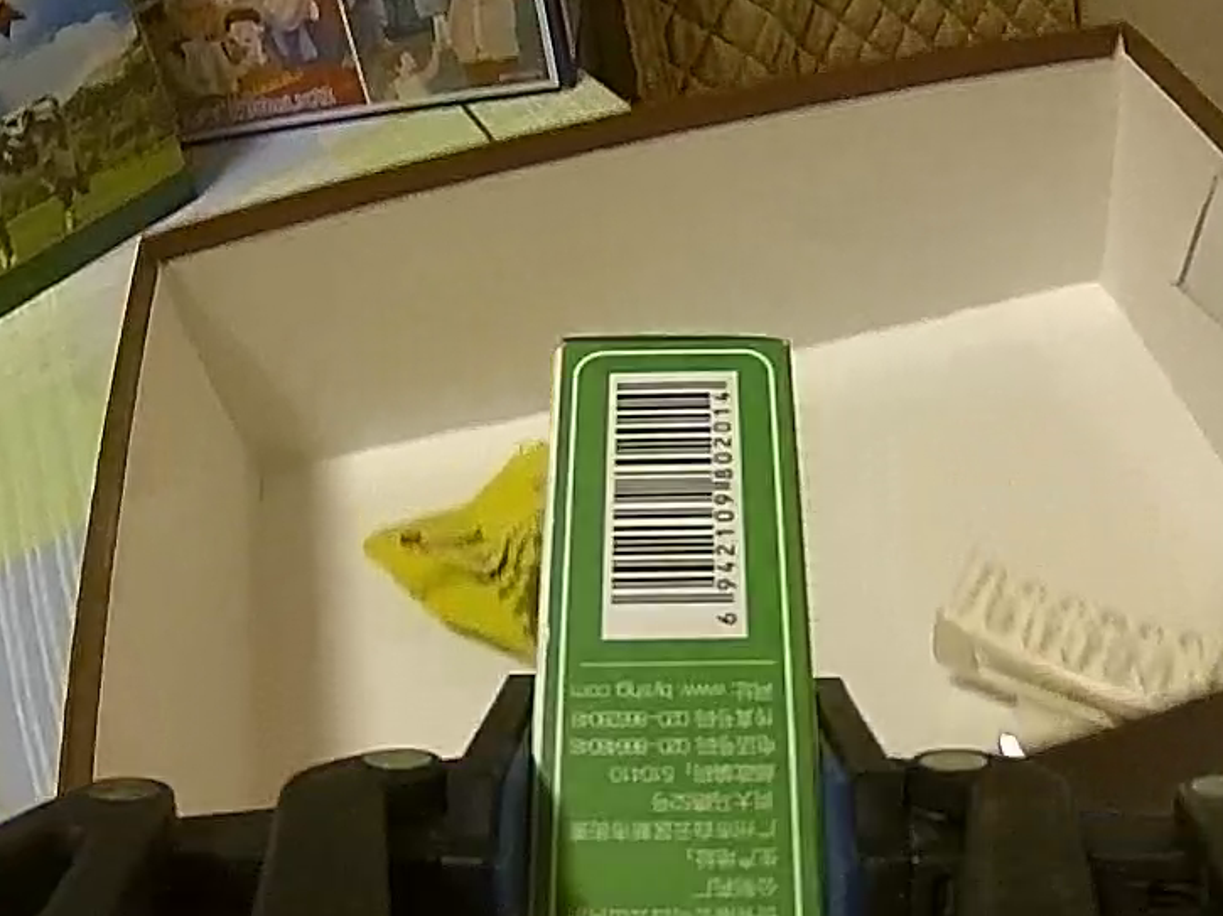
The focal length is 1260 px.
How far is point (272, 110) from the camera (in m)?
0.624
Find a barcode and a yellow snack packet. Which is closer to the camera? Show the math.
Barcode: at (670, 508), depth ≈ 14.3 cm
Yellow snack packet: at (473, 562), depth ≈ 40.2 cm
Compare the depths: 14.3 < 40.2
Answer: barcode
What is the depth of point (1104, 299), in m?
0.472
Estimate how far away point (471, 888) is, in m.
0.103
